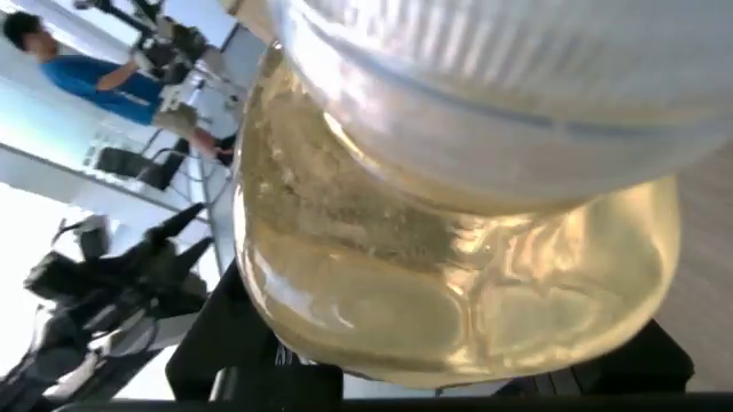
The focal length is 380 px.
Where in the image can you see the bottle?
(458,218)

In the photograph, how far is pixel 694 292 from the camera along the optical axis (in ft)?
0.996

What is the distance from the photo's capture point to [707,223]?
31.7 centimetres

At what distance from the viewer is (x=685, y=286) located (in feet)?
1.014

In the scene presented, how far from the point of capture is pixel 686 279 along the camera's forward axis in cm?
31.0

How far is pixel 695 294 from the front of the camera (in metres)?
0.303

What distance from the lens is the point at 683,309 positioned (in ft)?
0.998
